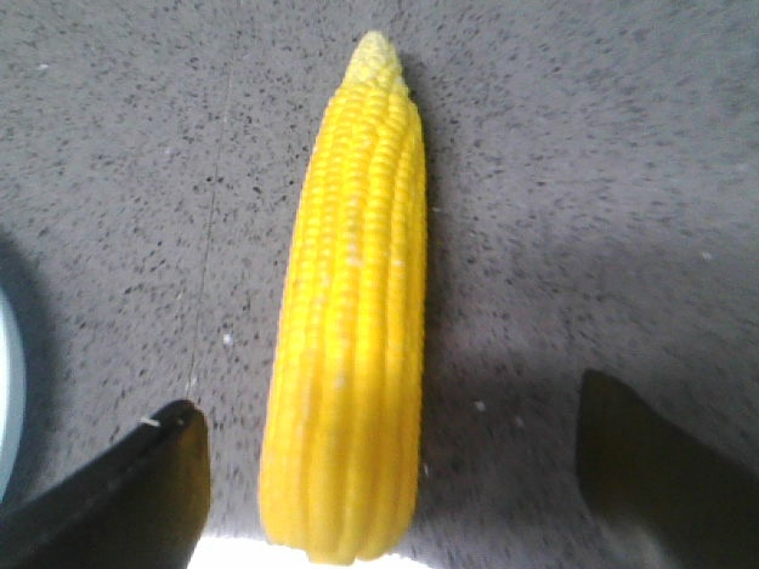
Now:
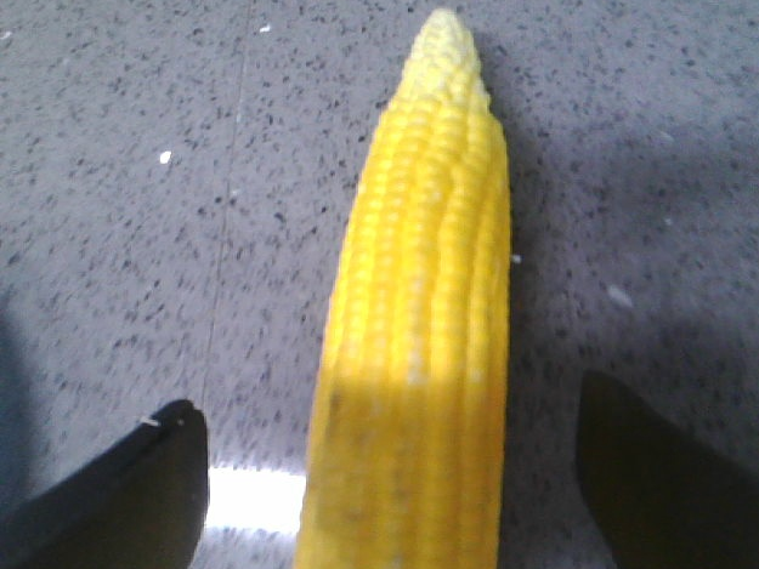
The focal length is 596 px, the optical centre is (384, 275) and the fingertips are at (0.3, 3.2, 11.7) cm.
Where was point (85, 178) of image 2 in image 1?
[103, 169]
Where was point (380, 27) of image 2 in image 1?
[332, 52]
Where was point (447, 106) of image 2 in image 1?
[375, 89]
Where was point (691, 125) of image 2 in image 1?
[559, 111]
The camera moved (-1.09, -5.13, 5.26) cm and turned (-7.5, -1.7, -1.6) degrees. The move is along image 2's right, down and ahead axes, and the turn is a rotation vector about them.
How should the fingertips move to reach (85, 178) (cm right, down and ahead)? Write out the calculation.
Same point in image 1: (103, 169)
Lens distortion: small
Corrected for the turn = (103, 169) rotated by (7.5, 1.7, 1.6) degrees = (120, 80)
Shift in y = 80 - 178 = -98 px
Pixels from centre = 80 - 275 = -195 px
Depth = (focal length * move down - pixels from centre * move ahead) / shift = (596 * (-5.13) - (-195) * 5.26) / (-98) = (-3057.48 - (-1025.7)) / (-98) = -2031.78 / (-98) = 20.7 cm
Right of the camera = (x - centre x) * depth / focal length = (85 - 384) * 20.7 / 596 = -10.4 cm
Down from the camera = (y - centre y) * depth / focal length = (178 - 275) * 20.7 / 596 = -3.4 cm
From the fingertips = (right, down, depth) - fingertips = (-10.4, -3.4, 20.7) - (0.3, 3.2, 11.7) = (-10.7, -6.6, 9.0) cm
Between the fingers? no
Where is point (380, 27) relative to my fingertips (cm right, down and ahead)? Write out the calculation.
Same point in image 1: (332, 52)
Lens distortion: small
Corrected for the turn = (332, 52) rotated by (7.5, 1.7, 1.6) degrees = (355, -43)
Shift in y = -43 - 27 = -70 px
Pixels from centre = -43 - 275 = -318 px
Depth = (focal length * move down - pixels from centre * move ahead) / shift = (596 * (-5.13) - (-318) * 5.26) / (-70) = (-3057.48 - (-1672.68)) / (-70) = -1384.8 / (-70) = 19.8 cm
Right of the camera = (x - centre x) * depth / focal length = (380 - 384) * 19.8 / 596 = -0.1 cm
Down from the camera = (y - centre y) * depth / focal length = (27 - 275) * 19.8 / 596 = -8.2 cm
From the fingertips = (right, down, depth) - fingertips = (-0.1, -8.2, 19.8) - (0.3, 3.2, 11.7) = (-0.4, -11.4, 8.1) cm
Between the fingers? no
